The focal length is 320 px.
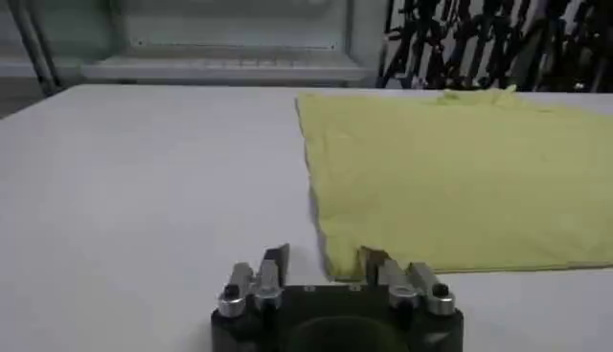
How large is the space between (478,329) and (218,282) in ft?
0.541

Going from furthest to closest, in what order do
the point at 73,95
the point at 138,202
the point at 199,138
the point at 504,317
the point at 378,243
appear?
the point at 73,95 → the point at 199,138 → the point at 138,202 → the point at 378,243 → the point at 504,317

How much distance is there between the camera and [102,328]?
17.9 centimetres

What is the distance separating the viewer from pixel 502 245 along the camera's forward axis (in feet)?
0.823

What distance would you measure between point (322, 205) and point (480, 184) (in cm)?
17.8

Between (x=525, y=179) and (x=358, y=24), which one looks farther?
(x=358, y=24)

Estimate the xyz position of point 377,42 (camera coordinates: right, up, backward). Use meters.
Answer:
(0.216, 0.422, -0.965)

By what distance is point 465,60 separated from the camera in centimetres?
125.8

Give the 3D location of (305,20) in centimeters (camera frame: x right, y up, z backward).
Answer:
(-1.0, 65.9, -130.0)

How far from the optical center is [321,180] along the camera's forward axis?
1.066 feet

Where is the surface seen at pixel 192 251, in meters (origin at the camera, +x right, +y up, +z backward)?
(-0.086, -0.053, -0.236)

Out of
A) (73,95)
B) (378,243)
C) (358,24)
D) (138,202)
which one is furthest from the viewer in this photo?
(358,24)

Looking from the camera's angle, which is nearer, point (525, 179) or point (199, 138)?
point (525, 179)

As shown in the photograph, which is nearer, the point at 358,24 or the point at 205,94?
the point at 205,94

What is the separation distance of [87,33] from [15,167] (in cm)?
96.3

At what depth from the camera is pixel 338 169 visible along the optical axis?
0.347 m

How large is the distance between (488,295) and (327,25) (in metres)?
1.322

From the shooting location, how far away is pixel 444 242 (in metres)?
0.251

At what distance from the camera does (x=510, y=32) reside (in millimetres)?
1351

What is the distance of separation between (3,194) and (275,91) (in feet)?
1.390

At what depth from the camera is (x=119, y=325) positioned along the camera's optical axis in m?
0.181

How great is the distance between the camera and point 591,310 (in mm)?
204

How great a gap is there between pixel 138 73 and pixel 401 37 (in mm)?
989
